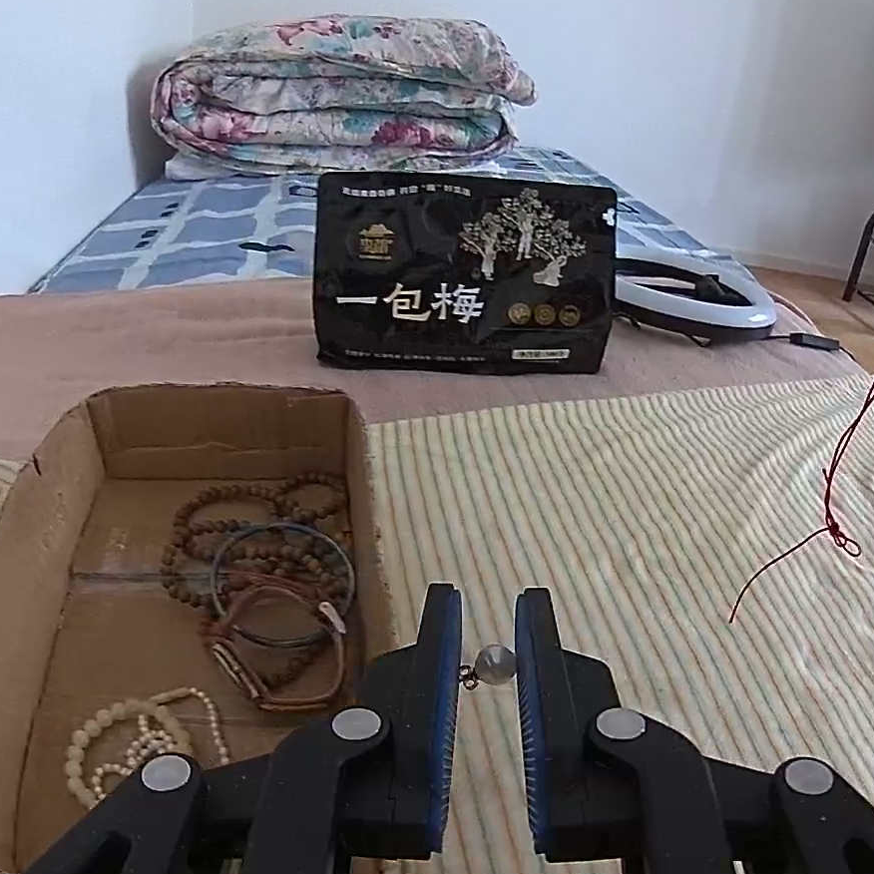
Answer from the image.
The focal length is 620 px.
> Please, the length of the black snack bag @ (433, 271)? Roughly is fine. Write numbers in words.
twenty-three centimetres
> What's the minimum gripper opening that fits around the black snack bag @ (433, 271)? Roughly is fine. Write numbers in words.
fifteen centimetres
